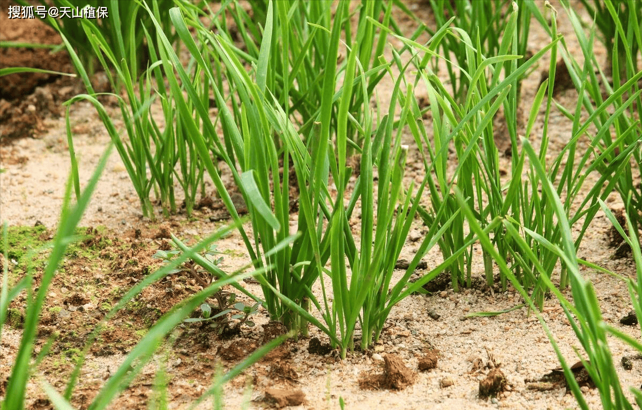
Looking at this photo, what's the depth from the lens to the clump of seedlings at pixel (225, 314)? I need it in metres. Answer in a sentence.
The clump of seedlings at pixel (225, 314) sits 0.792 metres from the camera.

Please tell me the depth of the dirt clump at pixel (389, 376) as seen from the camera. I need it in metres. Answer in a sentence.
Along the camera's viewing axis, the dirt clump at pixel (389, 376) is 0.727 metres out.

